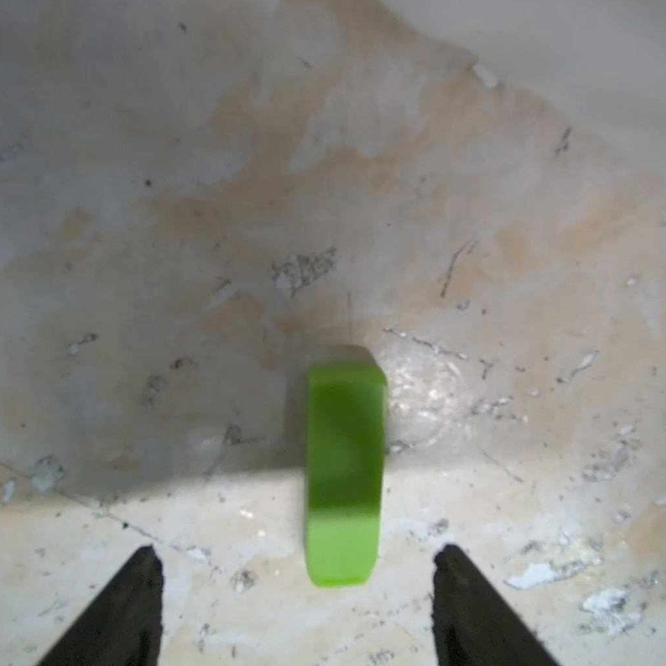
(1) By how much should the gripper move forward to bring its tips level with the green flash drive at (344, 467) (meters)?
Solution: about 0.014 m
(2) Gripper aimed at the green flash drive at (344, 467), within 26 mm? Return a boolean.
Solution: true
